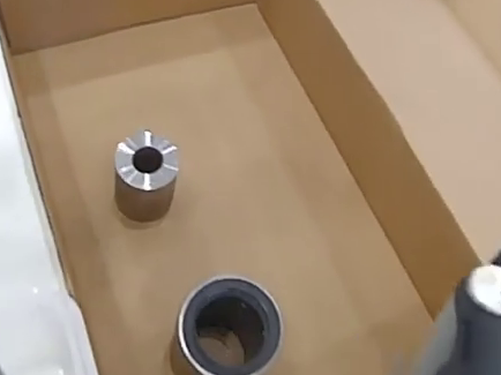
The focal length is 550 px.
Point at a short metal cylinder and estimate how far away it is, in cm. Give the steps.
Location: (144, 162)
Edges: (146, 130), (146, 222)
Span in pixels = 222 − 130 = 92 px
Actual span ≈ 5.8 cm
Depth = focal length × actual span / span in pixels = 550 × 5.8 / 92 = 34.7 cm
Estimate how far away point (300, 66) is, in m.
0.42
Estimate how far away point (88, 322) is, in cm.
31.7
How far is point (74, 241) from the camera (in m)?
0.34
